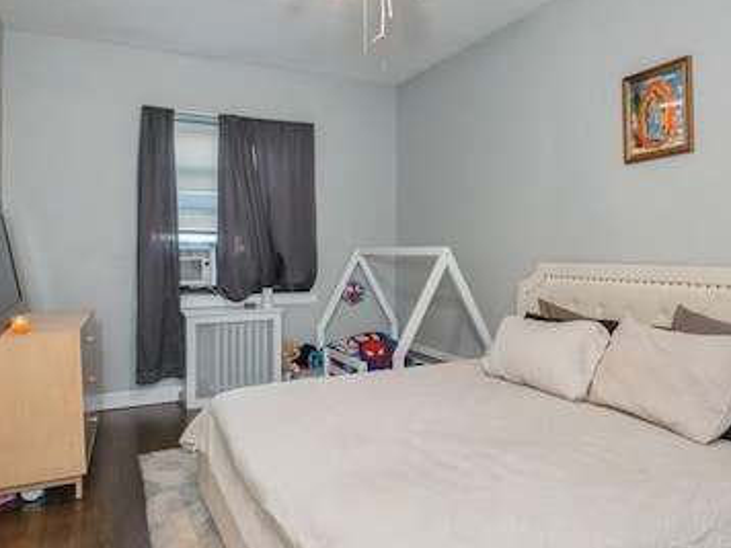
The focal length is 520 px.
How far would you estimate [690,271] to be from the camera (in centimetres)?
238

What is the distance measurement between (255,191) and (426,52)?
64.1 inches

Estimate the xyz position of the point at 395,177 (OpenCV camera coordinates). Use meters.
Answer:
(0.25, -0.85, 4.74)

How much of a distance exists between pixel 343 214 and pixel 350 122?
788 millimetres

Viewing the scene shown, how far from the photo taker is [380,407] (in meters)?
1.97

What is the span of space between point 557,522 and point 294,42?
3.44 metres

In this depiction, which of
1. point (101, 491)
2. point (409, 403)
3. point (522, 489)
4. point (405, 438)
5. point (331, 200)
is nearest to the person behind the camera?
point (522, 489)

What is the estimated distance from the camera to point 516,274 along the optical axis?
3421 mm

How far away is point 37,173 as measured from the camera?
137 inches

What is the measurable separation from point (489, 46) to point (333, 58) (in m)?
1.16

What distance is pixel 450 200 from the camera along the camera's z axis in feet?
13.2

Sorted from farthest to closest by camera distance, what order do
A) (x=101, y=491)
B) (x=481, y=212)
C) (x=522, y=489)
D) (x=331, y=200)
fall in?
(x=331, y=200) > (x=481, y=212) > (x=101, y=491) > (x=522, y=489)

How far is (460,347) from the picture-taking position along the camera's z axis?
4.00 m

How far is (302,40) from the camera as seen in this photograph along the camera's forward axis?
3.65m

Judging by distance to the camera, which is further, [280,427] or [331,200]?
[331,200]

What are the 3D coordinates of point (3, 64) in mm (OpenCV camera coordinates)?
(-2362, -1352, 3360)

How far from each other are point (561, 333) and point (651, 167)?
3.28 feet

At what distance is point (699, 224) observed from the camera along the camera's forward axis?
8.01 feet

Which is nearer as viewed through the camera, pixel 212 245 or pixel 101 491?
pixel 101 491

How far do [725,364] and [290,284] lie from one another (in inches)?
120

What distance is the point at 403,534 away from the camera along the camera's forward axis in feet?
3.60

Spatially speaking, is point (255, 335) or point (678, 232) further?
point (255, 335)

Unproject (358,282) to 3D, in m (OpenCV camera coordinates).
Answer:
(-0.07, 0.08, 4.60)
